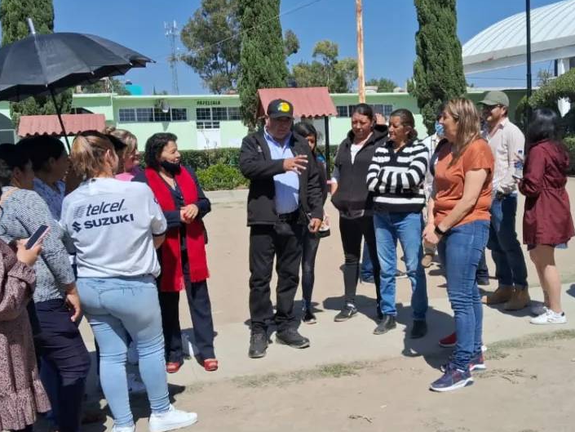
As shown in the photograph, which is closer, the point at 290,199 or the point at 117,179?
the point at 117,179

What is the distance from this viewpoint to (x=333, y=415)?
424 centimetres

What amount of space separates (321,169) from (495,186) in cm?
171

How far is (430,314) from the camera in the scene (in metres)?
6.26

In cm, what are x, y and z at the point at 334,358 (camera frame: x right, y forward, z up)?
(36, 530, -109)

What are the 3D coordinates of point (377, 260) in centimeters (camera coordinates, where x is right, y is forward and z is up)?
(80, 616, -39)

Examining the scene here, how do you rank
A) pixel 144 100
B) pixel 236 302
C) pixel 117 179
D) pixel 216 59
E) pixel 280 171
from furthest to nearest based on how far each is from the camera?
pixel 216 59
pixel 144 100
pixel 236 302
pixel 280 171
pixel 117 179

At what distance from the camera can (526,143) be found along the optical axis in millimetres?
6411

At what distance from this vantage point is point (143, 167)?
569 centimetres

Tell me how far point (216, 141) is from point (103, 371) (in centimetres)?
3006

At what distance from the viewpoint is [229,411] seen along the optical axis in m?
4.42

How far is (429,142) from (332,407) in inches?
203

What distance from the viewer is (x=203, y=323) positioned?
5151 millimetres

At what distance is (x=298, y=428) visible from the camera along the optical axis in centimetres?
409

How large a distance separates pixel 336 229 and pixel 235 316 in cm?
596

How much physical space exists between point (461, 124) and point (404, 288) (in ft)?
11.1

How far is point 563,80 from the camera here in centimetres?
2225

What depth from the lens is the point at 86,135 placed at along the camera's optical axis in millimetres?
3880

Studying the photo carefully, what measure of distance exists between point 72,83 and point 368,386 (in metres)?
2.87

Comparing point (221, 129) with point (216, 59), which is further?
point (216, 59)

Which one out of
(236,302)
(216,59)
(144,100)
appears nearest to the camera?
(236,302)

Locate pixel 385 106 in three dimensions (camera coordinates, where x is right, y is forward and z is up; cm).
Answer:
(492, 3482, 549)
